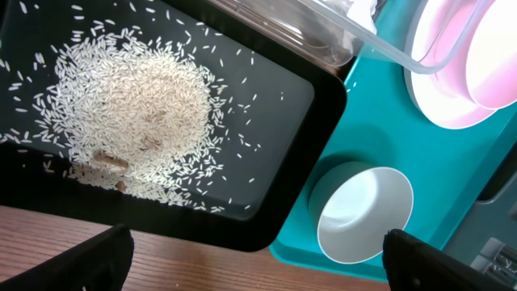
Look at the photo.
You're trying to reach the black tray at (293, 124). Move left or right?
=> Right
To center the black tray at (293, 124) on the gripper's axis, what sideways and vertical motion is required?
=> 1.4 inches right, then 1.1 inches down
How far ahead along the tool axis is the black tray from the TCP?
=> Approximately 7.2 inches
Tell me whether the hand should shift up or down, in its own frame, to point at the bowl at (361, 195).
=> Down
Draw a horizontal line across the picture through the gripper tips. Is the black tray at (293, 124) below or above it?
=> Above
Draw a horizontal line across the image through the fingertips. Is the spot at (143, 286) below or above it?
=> Below
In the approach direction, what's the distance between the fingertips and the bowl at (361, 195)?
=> Approximately 7.7 inches
